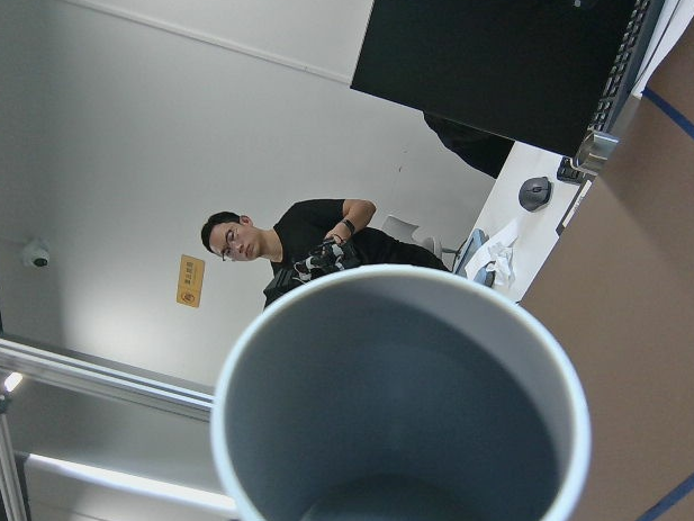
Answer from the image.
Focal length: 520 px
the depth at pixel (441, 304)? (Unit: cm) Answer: It's 12.5 centimetres away.
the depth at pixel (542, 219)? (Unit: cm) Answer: It's 106.7 centimetres away.
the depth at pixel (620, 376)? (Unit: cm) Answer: It's 53.1 centimetres away.
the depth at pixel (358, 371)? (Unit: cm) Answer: It's 14.7 centimetres away.
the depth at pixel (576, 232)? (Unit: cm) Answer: It's 70.4 centimetres away.
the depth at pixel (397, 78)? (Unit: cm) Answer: It's 66.7 centimetres away.
